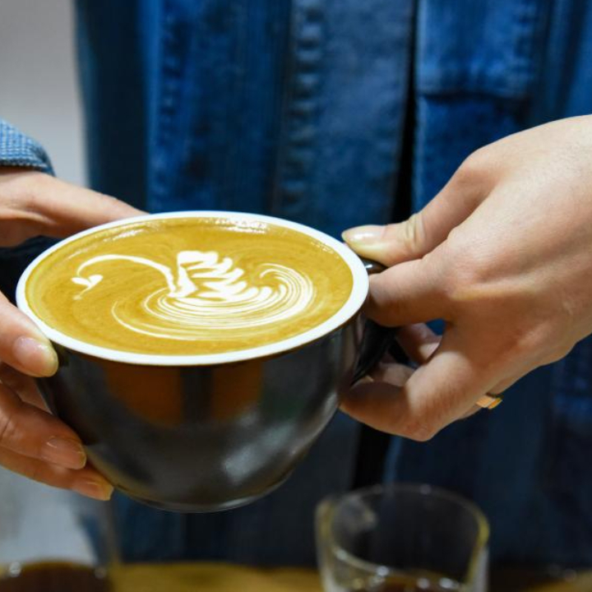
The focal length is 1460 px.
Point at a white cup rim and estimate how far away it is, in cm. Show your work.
Pixel: (205, 358)
Opposite edges: (19, 307), (365, 287)
Size in pixels = sqrt((365 - 19)^2 + (307 - 287)^2) = 347 px
Actual size ≈ 11.3 cm
Distance = focal length * actual size / size in pixels = 1460 * 11.3 / 347 = 47.5 cm
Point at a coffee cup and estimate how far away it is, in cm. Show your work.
Pixel: (196, 386)
Opposite edges: (54, 344), (380, 356)
Size in pixels = sqrt((380 - 54)^2 + (356 - 344)^2) = 326 px
Actual size ≈ 11.0 cm
Distance = focal length * actual size / size in pixels = 1460 * 11.0 / 326 = 49.3 cm
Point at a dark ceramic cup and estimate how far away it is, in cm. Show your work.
Pixel: (208, 399)
Opposite edges: (75, 428), (380, 354)
Size in pixels = sqrt((380 - 75)^2 + (428 - 354)^2) = 314 px
Actual size ≈ 10.3 cm
Distance = focal length * actual size / size in pixels = 1460 * 10.3 / 314 = 47.9 cm
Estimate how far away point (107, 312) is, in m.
0.502
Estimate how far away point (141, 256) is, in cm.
54.0
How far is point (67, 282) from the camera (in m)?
0.519
